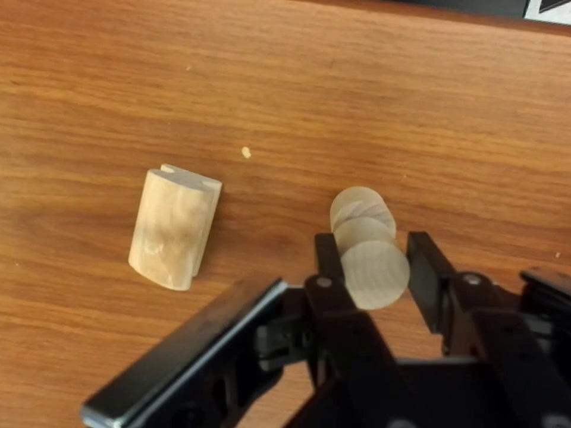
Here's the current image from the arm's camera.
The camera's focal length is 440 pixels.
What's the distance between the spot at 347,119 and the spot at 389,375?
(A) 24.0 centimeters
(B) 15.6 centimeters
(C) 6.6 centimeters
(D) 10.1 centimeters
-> B
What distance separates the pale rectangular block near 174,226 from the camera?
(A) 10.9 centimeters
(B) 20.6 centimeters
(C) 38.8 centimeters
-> B
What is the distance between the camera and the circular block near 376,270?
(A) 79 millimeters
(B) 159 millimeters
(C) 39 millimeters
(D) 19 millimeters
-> B
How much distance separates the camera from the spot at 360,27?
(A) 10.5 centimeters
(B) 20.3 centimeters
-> B
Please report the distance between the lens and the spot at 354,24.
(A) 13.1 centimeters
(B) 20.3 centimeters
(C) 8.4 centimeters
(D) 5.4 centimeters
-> B
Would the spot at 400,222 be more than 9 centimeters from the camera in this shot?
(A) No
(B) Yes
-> B
